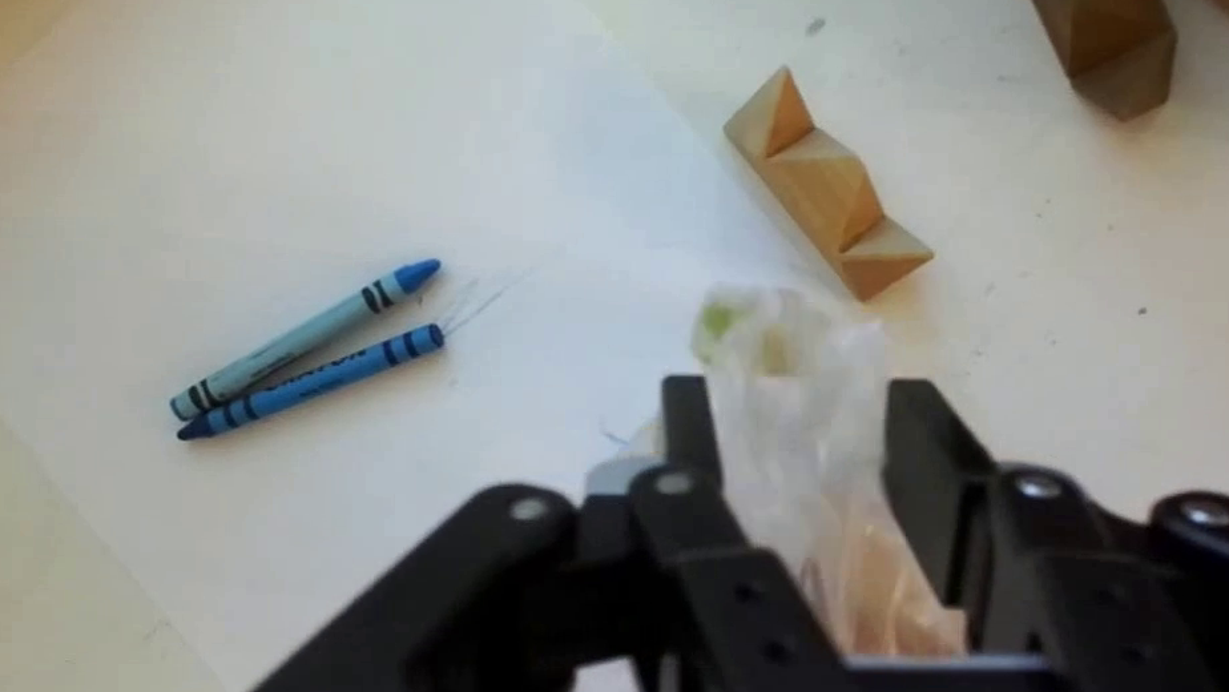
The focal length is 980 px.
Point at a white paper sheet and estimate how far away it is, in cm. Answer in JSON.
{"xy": [289, 95], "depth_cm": 29.0}
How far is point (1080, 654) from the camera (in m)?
0.089
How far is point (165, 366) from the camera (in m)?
0.297
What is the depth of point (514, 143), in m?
0.284
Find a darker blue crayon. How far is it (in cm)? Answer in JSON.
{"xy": [329, 382], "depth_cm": 28.6}
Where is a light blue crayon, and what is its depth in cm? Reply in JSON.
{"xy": [289, 345], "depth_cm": 28.5}
